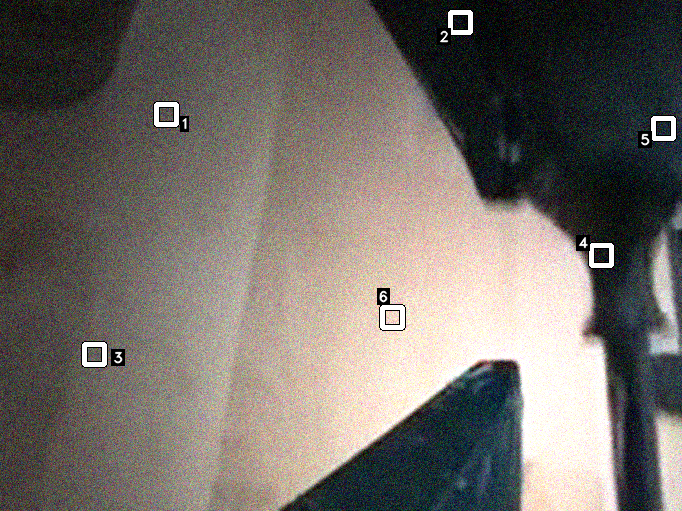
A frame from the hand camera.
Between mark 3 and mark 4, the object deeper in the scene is mark 3.
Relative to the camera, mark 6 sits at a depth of 16.3in.
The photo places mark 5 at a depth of 4.9in.
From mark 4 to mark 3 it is 10.2in.
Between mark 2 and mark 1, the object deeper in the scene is mark 1.
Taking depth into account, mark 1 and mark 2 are 12.1in apart.
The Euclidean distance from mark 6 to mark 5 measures 11.5in.
